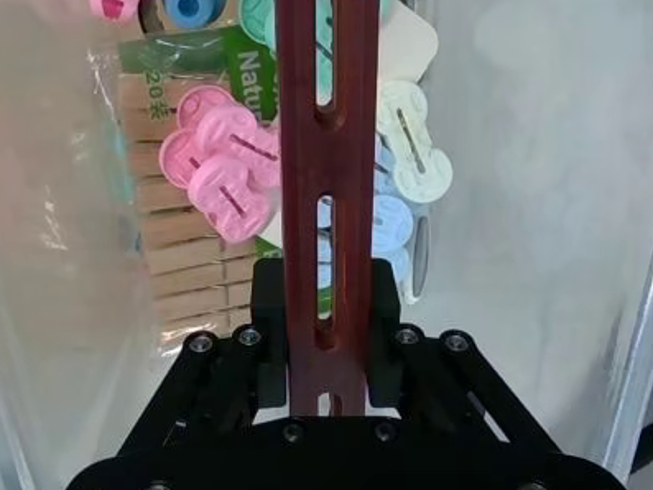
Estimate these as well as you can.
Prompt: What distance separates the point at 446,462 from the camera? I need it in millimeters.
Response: 119 mm

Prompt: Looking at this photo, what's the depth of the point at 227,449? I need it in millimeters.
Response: 121 mm

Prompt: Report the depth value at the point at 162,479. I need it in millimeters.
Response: 115 mm

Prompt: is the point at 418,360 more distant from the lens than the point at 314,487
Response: yes

